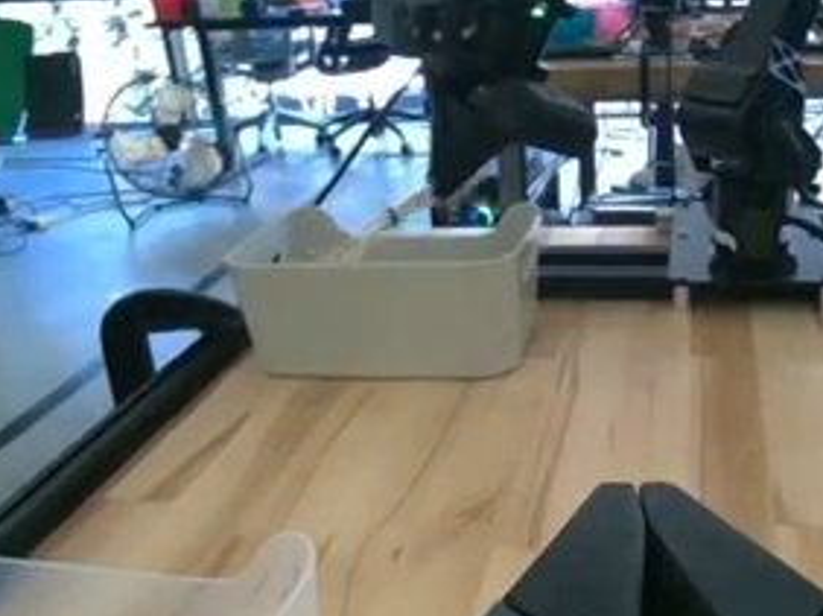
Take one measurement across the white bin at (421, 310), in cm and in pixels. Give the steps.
Actual size ≈ 19.0 cm
Edge pixels: (238, 295), (535, 291)
Size in pixels = √((535 − 238)² + (295 − 291)²) = 297 px
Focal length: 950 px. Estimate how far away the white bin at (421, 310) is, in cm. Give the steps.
Depth = focal length × actual size ÷ size in pixels = 950 × 19.0 ÷ 297 = 60.8 cm
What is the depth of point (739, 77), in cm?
66.2
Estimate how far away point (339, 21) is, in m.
3.415
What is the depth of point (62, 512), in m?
0.488
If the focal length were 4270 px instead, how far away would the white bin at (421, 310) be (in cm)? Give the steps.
Depth = focal length × actual size ÷ size in pixels = 4270 × 19.0 ÷ 297 = 273.2 cm
